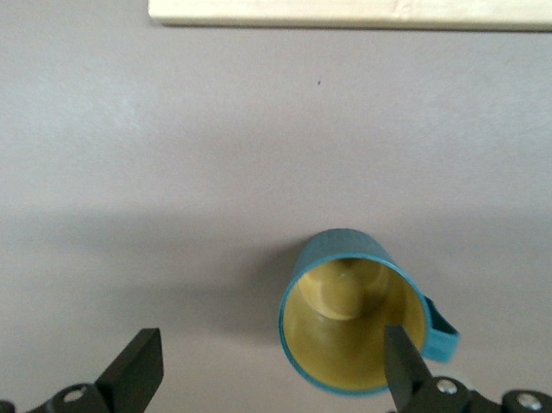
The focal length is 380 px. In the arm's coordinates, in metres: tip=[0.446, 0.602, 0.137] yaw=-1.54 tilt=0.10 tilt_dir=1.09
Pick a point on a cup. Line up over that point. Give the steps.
Cup: at (349, 291)
Where the gripper would land: (286, 299)
Gap right in the picture ≈ 0.037 m
Gap up in the picture ≈ -0.023 m (measured in the arm's xy plane; from this camera angle, the point appears above the landing spot)
Picture right, in the arm's axes = (cos(yaw), sin(yaw)) = (cos(-1.54), sin(-1.54)) = (0.031, -1.000)
Picture up, in the arm's axes = (-sin(yaw), cos(yaw)) = (1.000, 0.031)
Move = gap right * picture right + gap up * picture up = 0.037 * (0.031, -1.000) + (-0.023) * (1.000, 0.031) = (-0.022, -0.038) m
New position = tip + move = (0.446, 0.602) + (-0.022, -0.038) = (0.424, 0.564) m
Distance to move = sqrt((-0.022)^2 + (-0.038)^2) = 0.044 m
Lined up before the move (within 0.02 m)? 0.044 >= 0.02, so no
